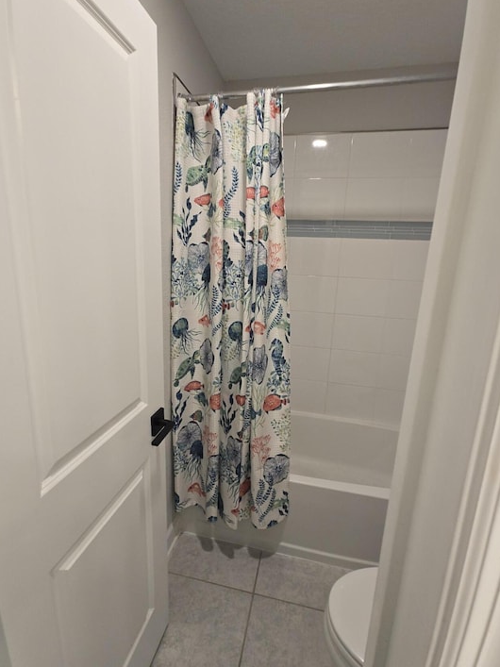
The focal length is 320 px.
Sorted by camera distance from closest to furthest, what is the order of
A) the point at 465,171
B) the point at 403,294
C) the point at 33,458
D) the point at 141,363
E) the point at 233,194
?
the point at 465,171
the point at 33,458
the point at 141,363
the point at 233,194
the point at 403,294

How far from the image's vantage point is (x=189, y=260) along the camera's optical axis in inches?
53.4

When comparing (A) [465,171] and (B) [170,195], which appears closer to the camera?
(A) [465,171]

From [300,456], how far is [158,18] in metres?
2.35

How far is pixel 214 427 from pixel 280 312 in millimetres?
594

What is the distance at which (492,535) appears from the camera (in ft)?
0.84

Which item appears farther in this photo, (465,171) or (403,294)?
(403,294)

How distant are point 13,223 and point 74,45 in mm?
368

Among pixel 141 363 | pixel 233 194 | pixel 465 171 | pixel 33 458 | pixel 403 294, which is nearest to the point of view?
pixel 465 171

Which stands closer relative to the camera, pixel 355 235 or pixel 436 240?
pixel 436 240

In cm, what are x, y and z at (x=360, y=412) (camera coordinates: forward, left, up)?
(216, -73, -53)

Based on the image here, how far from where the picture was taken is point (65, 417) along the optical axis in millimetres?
625

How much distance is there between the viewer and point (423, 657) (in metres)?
0.31

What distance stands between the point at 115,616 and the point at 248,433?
744 mm

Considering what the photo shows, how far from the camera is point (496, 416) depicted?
242 mm

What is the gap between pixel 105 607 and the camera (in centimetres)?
81

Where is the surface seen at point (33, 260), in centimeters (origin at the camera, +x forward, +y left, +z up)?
(53, 37, 12)

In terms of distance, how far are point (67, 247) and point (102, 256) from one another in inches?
3.9

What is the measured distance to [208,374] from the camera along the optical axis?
1464 mm

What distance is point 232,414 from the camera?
146 cm

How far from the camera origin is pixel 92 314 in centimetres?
68

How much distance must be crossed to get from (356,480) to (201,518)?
102cm

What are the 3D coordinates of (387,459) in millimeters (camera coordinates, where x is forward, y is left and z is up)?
(2089, -871, -807)
